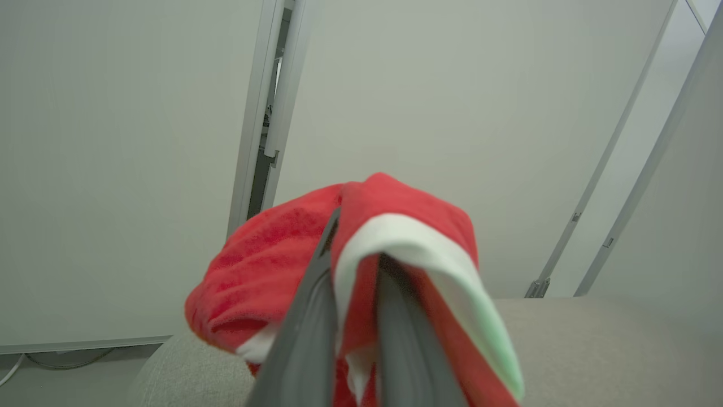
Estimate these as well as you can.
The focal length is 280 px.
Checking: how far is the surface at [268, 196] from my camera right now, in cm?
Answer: 53.4
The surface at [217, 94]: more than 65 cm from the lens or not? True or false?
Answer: false
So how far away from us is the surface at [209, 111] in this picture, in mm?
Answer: 439
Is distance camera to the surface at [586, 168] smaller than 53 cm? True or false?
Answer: false
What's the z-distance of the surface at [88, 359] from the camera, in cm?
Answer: 53.5
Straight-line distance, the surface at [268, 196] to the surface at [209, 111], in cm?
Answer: 17.6
